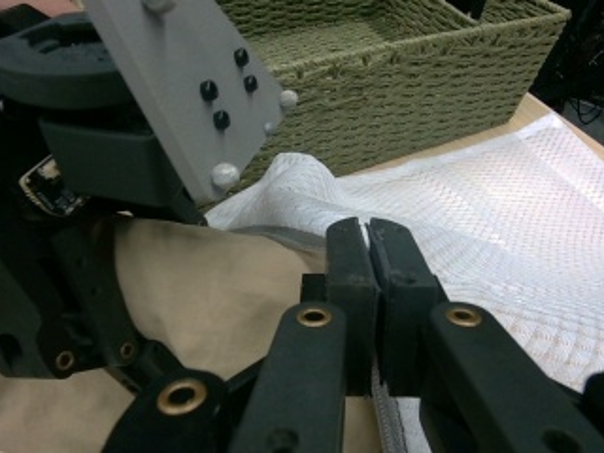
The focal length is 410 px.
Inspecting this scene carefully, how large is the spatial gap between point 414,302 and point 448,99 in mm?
306

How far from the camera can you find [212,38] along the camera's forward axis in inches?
2.89

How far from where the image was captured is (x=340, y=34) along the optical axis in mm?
529

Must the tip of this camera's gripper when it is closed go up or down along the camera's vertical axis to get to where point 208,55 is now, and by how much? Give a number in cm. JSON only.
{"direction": "up", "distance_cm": 3.6}

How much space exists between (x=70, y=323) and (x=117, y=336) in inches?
1.46

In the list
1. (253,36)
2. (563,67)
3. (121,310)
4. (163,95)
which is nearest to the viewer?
(163,95)

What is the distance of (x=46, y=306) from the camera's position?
0.310ft

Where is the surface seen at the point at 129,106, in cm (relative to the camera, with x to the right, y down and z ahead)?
(-3.0, -2.1, 7.5)

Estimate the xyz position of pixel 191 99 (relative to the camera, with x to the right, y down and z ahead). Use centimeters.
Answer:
(-1.8, -2.1, 6.8)

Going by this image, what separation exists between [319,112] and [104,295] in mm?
207

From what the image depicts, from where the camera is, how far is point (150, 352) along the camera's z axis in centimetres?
14.7

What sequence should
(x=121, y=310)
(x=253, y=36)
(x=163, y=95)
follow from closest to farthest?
(x=163, y=95) < (x=121, y=310) < (x=253, y=36)

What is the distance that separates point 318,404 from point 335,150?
287 mm

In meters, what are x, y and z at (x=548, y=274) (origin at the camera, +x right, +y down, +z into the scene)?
(0.190, 0.037, 0.303)

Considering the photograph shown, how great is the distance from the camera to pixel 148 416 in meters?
0.068

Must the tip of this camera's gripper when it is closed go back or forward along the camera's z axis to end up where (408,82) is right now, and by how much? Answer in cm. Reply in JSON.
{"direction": "forward", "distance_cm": 20.2}

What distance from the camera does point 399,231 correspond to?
0.124m

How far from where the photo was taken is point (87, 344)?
13.5 cm

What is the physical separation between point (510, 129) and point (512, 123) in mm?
12

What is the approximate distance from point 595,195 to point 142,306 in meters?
0.399

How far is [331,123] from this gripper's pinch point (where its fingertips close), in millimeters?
216

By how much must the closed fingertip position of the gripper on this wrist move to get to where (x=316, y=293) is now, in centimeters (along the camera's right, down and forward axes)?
(-1.2, 1.2, 0.0)

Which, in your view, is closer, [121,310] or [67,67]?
[67,67]

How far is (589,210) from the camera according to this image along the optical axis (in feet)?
1.154

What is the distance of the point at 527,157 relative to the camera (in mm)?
395

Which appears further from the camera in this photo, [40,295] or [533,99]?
[533,99]

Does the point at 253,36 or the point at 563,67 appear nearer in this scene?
the point at 253,36
